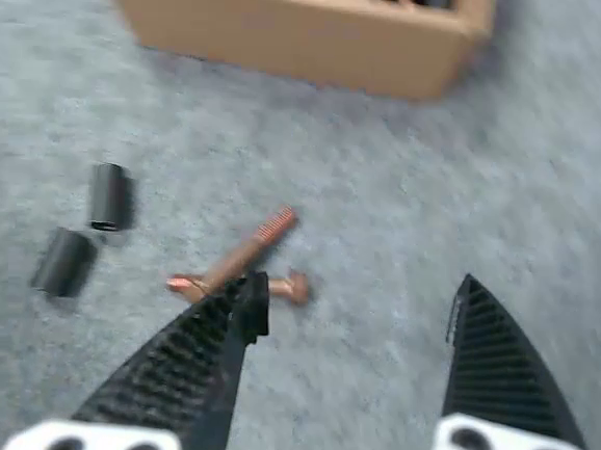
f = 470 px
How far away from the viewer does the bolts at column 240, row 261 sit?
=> Around 24.0 centimetres.
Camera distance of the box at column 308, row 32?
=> Roughly 22.7 centimetres from the viewpoint.
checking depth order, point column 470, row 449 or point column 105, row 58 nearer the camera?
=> That's point column 470, row 449.
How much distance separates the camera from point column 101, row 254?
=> Estimated at 25.5 centimetres.
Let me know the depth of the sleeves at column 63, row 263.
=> Estimated at 24.2 centimetres.
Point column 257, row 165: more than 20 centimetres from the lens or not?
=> Yes.
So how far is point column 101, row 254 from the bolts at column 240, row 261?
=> Looks like 7.8 centimetres.
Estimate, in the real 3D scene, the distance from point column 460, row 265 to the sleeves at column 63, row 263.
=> Close to 20.2 centimetres.
